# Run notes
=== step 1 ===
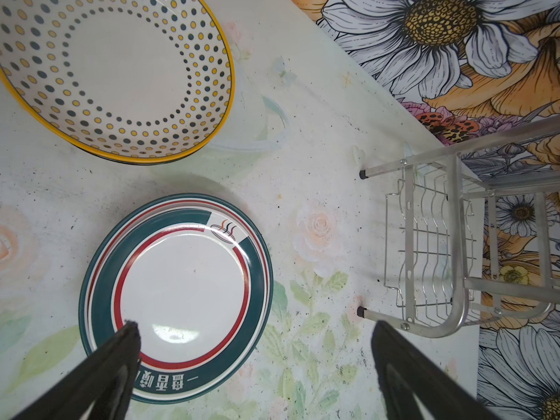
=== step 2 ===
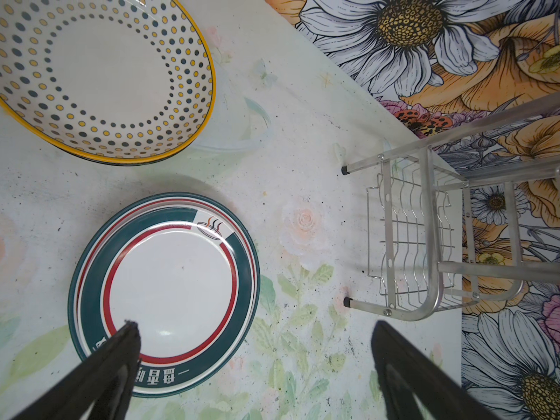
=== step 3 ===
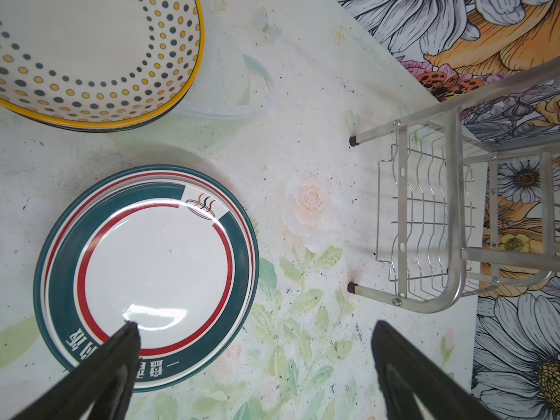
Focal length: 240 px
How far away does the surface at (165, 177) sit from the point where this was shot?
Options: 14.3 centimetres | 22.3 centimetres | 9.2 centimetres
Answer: 22.3 centimetres
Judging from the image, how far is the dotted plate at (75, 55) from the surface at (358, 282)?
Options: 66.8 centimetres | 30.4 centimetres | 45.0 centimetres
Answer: 45.0 centimetres
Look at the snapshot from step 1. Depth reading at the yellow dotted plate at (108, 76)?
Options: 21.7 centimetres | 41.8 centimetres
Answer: 21.7 centimetres
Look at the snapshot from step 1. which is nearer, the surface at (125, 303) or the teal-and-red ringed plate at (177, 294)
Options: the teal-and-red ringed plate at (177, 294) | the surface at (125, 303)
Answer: the surface at (125, 303)
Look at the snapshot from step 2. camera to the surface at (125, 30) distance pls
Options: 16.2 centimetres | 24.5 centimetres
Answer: 24.5 centimetres
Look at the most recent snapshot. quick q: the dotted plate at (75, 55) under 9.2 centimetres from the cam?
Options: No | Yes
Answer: No
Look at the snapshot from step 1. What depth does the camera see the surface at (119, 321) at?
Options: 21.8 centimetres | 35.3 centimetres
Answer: 21.8 centimetres
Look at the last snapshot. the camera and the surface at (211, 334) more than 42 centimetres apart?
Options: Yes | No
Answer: No
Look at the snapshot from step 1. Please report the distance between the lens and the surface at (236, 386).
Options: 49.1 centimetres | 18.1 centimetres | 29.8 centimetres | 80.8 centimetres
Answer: 29.8 centimetres
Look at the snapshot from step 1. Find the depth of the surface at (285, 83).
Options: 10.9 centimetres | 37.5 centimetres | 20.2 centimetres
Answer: 37.5 centimetres
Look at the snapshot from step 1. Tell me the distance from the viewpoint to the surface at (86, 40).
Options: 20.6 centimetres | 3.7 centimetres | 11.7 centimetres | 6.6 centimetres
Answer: 20.6 centimetres
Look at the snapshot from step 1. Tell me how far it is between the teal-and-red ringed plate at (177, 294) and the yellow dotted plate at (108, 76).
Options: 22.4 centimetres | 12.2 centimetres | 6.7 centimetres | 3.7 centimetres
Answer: 22.4 centimetres
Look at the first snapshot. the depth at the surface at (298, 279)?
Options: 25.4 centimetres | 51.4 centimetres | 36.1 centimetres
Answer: 36.1 centimetres
